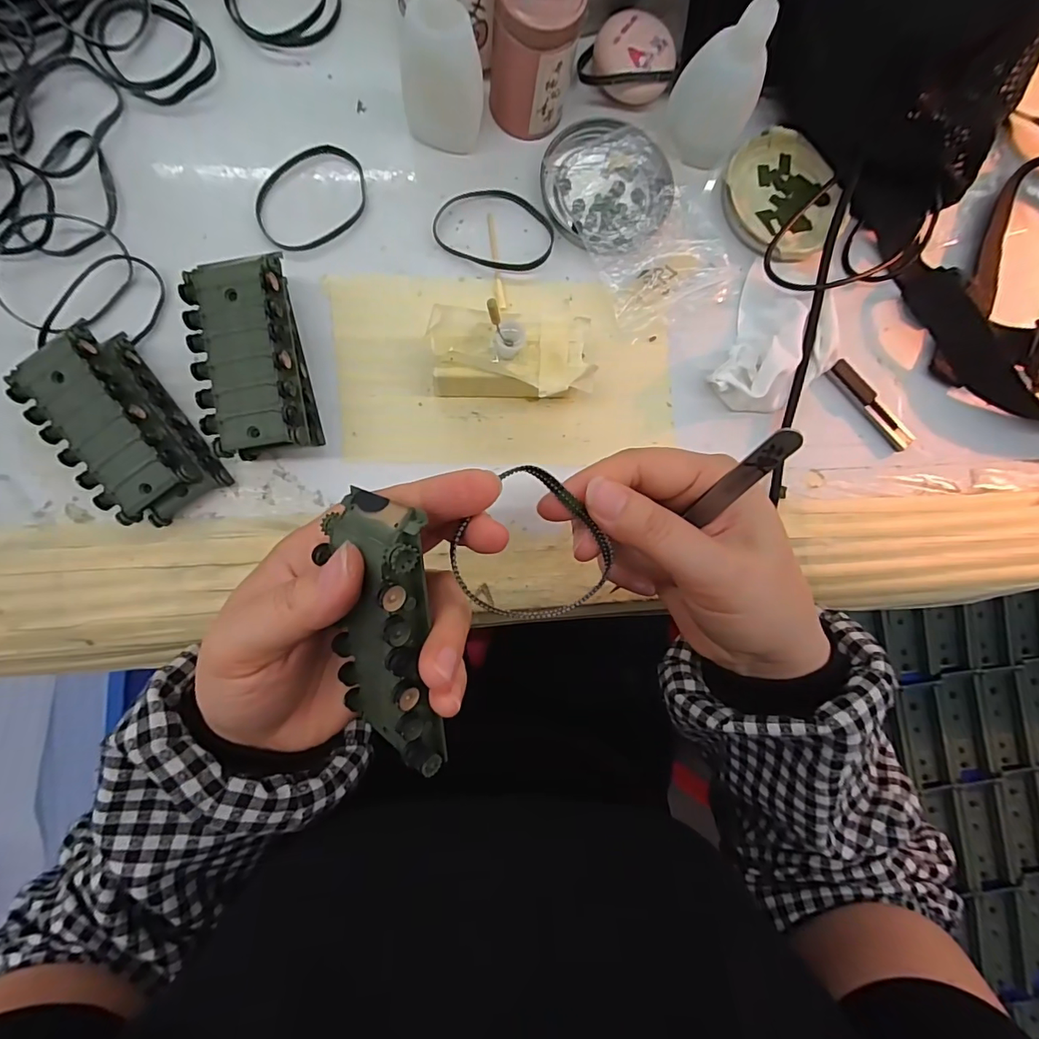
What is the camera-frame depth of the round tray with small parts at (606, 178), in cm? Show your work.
Edge pixels: (605, 117), (605, 255)
True span across the view: about 8.3 cm
Span in pixels = 255 - 117 = 138 px
Focal length: about 490 px
Depth = focal length * true span / span in pixels = 490 * 8.3 / 138 = 29.5 cm
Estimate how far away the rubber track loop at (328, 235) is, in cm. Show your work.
Edge pixels: (256, 197), (367, 197)
True span across the view: about 6.3 cm
Span in pixels = 367 - 256 = 111 px
Depth = focal length * true span / span in pixels = 490 * 6.3 / 111 = 27.8 cm
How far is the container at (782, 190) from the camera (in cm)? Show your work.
Edge pixels: (779, 125), (779, 262)
True span across the view: about 8.5 cm
Span in pixels = 262 - 125 = 137 px
Depth = focal length * true span / span in pixels = 490 * 8.5 / 137 = 30.4 cm
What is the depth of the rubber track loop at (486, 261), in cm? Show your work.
Edge pixels: (436, 212), (551, 251)
True span across the view: about 7.2 cm
Span in pixels = sqrt((551 - 436)^2 + (251 - 212)^2) = 121 px
Depth = focal length * true span / span in pixels = 490 * 7.2 / 121 = 29.2 cm
